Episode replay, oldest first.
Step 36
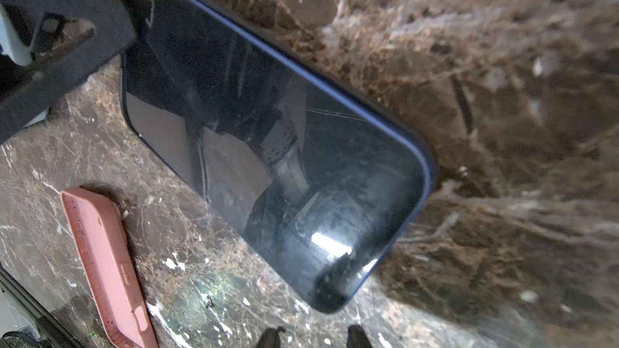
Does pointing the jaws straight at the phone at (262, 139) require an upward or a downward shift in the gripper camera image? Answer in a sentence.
The gripper, to aim squarely at the phone at (262, 139), must move in the image up.
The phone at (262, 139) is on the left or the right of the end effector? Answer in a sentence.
The lateral correction needed for the phone at (262, 139) is to the left.
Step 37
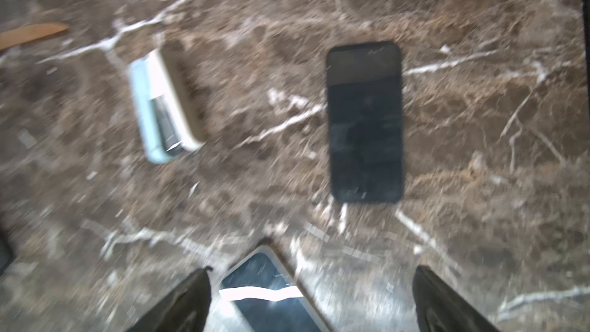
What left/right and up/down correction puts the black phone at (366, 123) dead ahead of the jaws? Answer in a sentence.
The end effector points straight at the black phone at (366, 123) after shifting 0.06 m right and 0.02 m up.
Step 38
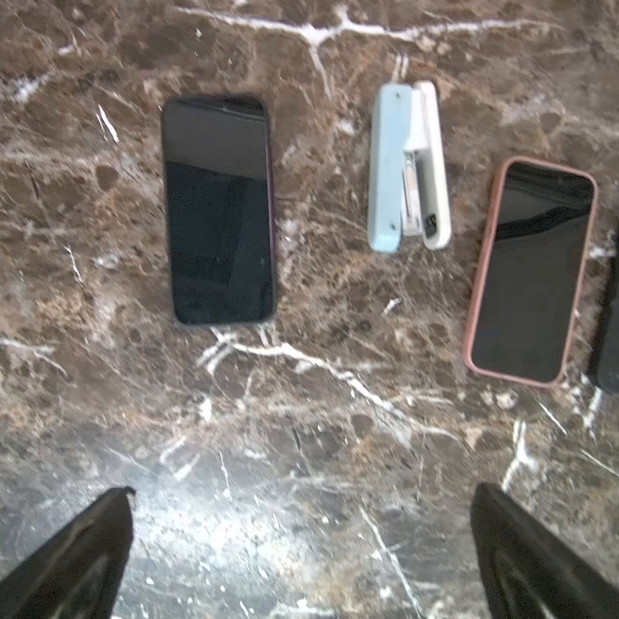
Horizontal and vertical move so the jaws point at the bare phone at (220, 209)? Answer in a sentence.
Pointing the fingers straight at the bare phone at (220, 209) calls for a shift of 0.05 m left and 0.04 m up.
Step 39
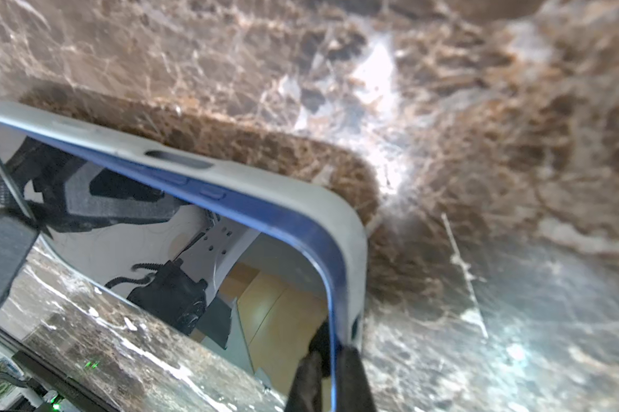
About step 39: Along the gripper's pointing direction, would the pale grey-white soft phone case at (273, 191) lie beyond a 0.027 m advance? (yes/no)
no
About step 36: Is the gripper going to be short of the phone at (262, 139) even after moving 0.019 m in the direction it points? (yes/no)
yes
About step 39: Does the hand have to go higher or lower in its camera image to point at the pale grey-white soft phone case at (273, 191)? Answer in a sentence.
In my own camera frame, to point at the pale grey-white soft phone case at (273, 191) I have to go up.
